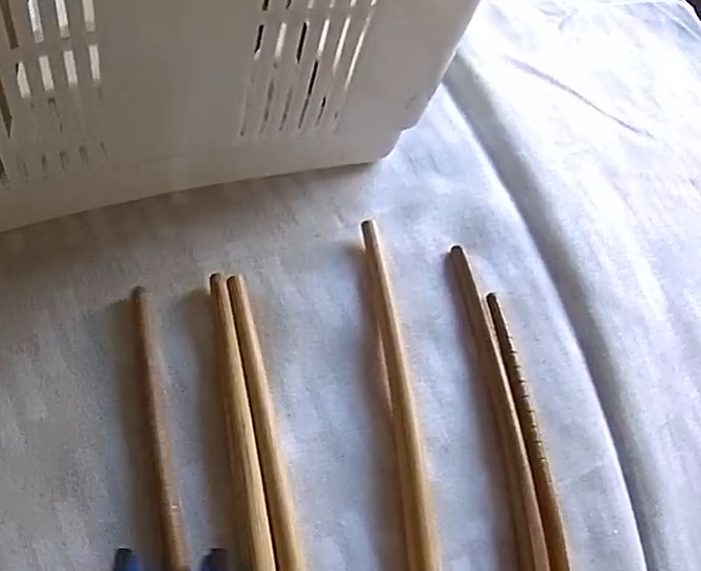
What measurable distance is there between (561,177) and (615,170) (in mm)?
29

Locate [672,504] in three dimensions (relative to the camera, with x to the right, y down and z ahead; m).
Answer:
(0.094, 0.054, 0.158)

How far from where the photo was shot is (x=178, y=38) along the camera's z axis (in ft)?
0.357

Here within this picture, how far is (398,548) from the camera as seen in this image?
0.132 metres

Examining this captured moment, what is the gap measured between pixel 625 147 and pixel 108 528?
0.210m

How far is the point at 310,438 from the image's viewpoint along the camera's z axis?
0.452ft

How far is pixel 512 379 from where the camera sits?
0.517 ft

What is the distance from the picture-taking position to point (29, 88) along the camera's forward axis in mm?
104

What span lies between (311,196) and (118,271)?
0.054 meters

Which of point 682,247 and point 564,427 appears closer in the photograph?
point 564,427

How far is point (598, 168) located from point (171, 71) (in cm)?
15.0

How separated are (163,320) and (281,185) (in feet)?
0.162

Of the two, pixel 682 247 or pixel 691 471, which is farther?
pixel 682 247

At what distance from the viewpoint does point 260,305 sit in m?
0.149

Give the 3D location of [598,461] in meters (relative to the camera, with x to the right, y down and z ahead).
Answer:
(0.067, 0.042, 0.157)

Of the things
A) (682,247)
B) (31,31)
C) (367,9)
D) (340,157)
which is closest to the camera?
(31,31)

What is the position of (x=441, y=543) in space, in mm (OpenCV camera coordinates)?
(22, 55, 135)

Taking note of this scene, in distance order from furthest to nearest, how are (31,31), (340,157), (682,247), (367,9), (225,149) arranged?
(682,247), (340,157), (225,149), (367,9), (31,31)

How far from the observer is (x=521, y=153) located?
0.652 ft

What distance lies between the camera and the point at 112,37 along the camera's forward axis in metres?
0.102

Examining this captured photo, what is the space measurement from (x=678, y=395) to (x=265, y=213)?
5.14 inches

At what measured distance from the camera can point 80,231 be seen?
0.146m
